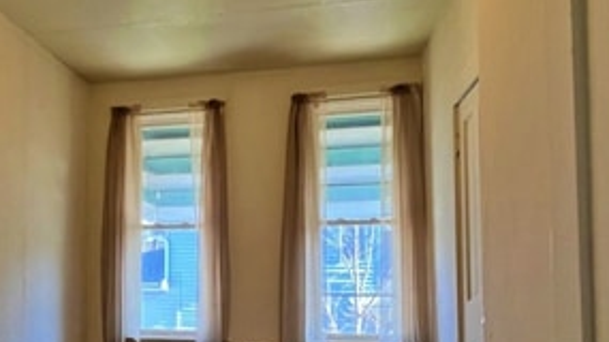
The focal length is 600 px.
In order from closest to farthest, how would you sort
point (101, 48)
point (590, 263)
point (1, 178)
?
point (590, 263) → point (1, 178) → point (101, 48)

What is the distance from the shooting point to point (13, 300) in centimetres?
353

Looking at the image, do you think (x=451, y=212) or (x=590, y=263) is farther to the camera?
(x=451, y=212)

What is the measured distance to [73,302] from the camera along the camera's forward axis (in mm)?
4435

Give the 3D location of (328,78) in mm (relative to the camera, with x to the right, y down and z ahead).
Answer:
(139, -706, 4917)

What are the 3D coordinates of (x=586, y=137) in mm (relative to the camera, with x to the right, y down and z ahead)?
(484, -50, 1198)

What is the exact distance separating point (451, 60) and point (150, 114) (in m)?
2.39

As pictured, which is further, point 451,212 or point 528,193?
point 451,212

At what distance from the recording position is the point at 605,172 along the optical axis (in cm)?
112

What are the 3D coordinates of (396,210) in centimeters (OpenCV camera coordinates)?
(64, 31, 463)

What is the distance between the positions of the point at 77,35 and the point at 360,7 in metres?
1.86

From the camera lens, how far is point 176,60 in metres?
4.61

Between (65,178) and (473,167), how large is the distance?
290 cm

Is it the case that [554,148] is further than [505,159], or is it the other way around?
[505,159]

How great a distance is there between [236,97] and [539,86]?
3.59 meters

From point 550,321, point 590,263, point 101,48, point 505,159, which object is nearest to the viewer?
point 590,263

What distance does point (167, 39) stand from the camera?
419 centimetres

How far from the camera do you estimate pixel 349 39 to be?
4.43 meters

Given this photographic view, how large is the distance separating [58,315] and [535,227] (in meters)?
3.64

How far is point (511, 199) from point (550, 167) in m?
0.38

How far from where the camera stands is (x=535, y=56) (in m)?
1.55

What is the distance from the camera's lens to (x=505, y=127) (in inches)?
72.3

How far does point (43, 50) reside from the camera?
4172 mm
